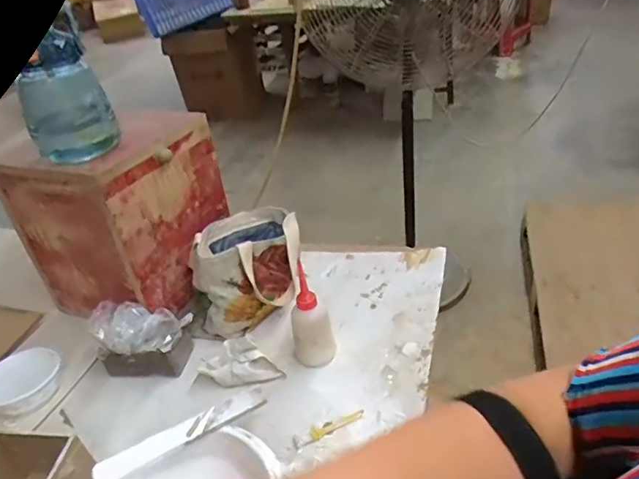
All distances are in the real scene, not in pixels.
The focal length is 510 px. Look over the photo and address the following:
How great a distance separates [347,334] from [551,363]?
1.09m

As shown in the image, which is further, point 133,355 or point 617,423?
point 133,355

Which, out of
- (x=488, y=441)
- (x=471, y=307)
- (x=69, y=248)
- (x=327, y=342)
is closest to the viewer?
(x=488, y=441)

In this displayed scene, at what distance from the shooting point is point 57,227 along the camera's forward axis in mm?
816

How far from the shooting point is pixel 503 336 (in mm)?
1806

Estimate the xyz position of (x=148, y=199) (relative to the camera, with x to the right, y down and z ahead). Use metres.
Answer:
(-0.262, -0.061, 0.791)

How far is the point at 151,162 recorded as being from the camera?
0.80 metres

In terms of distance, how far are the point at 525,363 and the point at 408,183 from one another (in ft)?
2.61

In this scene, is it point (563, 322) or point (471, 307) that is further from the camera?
point (471, 307)

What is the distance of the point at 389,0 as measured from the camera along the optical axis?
124.0 centimetres

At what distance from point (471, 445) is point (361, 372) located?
1.692 ft

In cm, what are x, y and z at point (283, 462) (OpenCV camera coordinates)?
(-4.6, 28.9, 65.2)

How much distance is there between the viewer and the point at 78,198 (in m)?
0.74

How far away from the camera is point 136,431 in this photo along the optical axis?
28.74 inches

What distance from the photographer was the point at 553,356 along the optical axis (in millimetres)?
1618

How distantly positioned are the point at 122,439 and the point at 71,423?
3.56 inches

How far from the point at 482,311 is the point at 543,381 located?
5.201 feet

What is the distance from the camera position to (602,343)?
1.52 meters

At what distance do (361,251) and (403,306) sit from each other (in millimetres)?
191

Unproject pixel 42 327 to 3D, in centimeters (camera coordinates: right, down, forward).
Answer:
(-49.2, 15.7, 91.7)

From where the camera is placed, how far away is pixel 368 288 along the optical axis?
0.91 m

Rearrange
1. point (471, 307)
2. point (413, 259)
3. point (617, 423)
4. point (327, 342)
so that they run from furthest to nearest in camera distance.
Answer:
point (471, 307), point (413, 259), point (327, 342), point (617, 423)

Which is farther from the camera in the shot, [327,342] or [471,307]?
[471,307]
